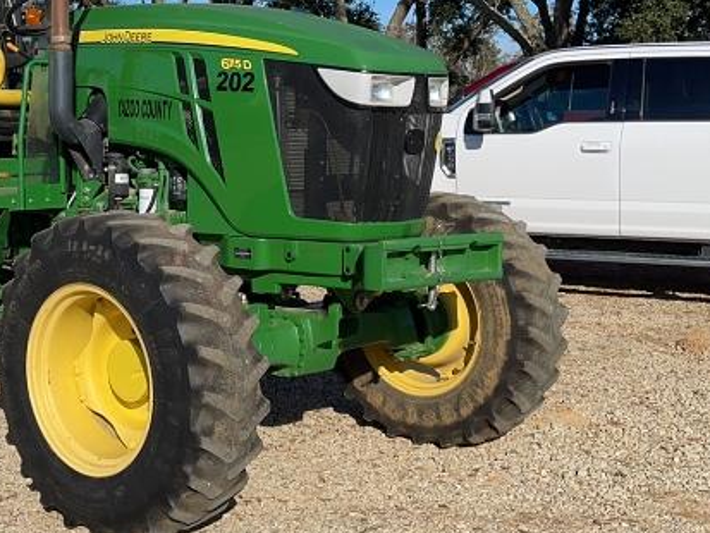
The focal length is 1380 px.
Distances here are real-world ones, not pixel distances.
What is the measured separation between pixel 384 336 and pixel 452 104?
5.51m

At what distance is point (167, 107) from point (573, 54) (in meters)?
5.80

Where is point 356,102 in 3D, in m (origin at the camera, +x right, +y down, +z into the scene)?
(0.01, -0.58, 4.88)

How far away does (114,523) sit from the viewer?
4.38 meters

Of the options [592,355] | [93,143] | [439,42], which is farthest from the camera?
[439,42]

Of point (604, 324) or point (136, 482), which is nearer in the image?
point (136, 482)

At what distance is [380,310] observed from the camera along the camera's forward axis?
5.38m

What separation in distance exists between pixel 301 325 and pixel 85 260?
0.82 metres

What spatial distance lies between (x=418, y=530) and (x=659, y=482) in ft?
4.03

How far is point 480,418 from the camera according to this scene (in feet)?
18.5

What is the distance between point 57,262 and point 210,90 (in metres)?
0.88

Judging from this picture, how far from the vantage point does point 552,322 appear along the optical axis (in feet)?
18.3

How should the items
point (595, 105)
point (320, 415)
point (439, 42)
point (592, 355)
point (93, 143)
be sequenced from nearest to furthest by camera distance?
point (93, 143), point (320, 415), point (592, 355), point (595, 105), point (439, 42)

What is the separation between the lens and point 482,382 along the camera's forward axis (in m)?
5.63

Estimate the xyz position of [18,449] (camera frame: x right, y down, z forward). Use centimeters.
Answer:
(-116, 64, 471)

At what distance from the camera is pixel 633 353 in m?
8.28

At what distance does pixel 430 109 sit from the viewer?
5287mm

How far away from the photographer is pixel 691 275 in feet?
39.1

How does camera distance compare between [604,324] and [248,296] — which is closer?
[248,296]

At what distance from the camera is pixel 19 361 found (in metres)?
4.61

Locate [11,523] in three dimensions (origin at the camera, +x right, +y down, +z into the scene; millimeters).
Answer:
(-1155, 870, 4598)

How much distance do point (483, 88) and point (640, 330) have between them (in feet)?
7.67

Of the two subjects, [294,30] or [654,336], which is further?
[654,336]
